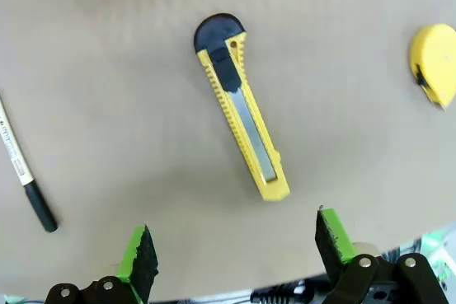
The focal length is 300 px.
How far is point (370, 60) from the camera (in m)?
0.211
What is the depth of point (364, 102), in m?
0.219
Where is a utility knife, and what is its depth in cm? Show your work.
Position in the image: (242, 131)
Edges: (212, 14), (264, 200)
Apparent size = √((264 - 212)² + (200 - 14)²) = 193 px
Actual size ≈ 14.5 cm
Distance = focal length × actual size / apparent size = 300 × 14.5 / 193 = 22.5 cm
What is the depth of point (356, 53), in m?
0.210
